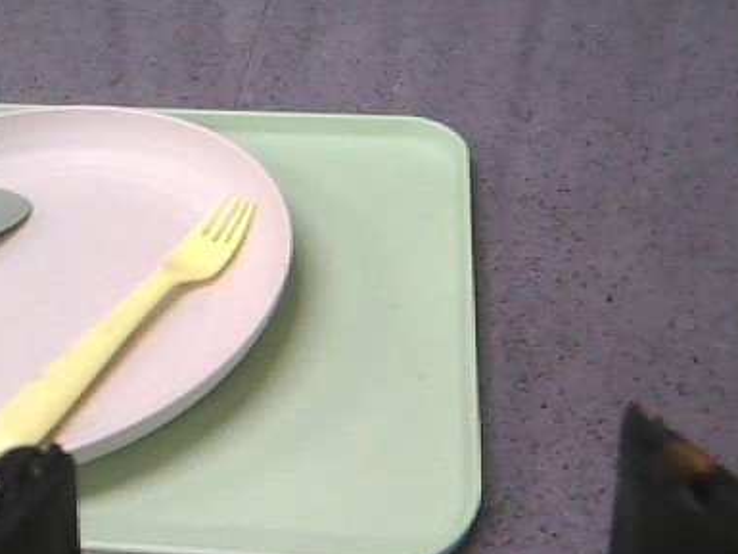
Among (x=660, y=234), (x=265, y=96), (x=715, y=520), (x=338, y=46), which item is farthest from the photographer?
(x=338, y=46)

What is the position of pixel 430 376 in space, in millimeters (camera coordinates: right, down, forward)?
(24, 39, 372)

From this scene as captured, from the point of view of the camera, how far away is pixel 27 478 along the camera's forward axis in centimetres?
10.1

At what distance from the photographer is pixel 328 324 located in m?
0.393

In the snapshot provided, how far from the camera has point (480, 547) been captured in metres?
0.317

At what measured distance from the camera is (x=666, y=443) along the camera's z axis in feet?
0.357

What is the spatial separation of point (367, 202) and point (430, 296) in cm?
7.3

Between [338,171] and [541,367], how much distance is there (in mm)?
157

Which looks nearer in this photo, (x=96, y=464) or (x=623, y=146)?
(x=96, y=464)

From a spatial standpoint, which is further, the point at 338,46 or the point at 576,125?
the point at 338,46

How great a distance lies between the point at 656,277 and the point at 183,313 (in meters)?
0.206

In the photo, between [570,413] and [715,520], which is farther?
[570,413]

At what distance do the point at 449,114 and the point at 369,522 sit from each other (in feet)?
0.884

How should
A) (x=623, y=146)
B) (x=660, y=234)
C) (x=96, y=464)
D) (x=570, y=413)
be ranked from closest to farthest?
(x=96, y=464)
(x=570, y=413)
(x=660, y=234)
(x=623, y=146)

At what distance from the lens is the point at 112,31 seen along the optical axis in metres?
0.599

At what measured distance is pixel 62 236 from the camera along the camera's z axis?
436 millimetres

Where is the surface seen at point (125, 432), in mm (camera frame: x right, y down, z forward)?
(-81, 52, 314)

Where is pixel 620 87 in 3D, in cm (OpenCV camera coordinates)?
(14.3, -10.8, 54.5)

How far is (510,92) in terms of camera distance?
54.0 cm

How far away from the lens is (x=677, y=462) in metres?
0.103

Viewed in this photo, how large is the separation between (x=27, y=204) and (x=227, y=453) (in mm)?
185

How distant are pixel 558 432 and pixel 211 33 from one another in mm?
364

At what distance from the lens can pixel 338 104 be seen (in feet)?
1.741
